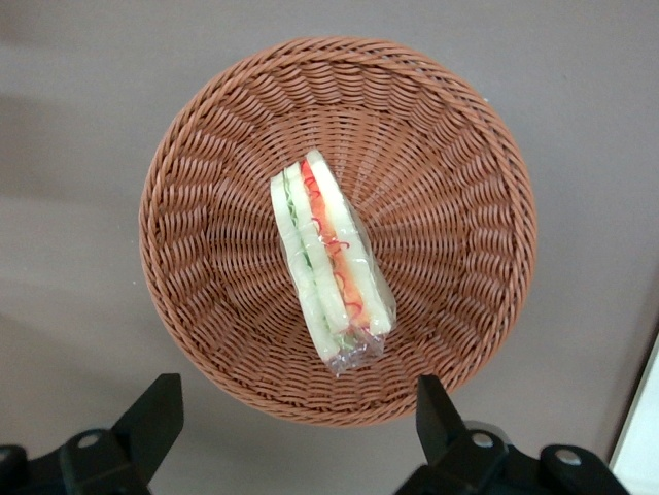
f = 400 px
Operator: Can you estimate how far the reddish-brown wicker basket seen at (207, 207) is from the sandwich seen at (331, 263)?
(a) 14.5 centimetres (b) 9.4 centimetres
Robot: (a)
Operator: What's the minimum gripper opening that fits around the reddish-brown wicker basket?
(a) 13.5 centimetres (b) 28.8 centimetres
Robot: (b)
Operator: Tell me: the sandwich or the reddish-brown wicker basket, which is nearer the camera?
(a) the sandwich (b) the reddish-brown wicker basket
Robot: (a)
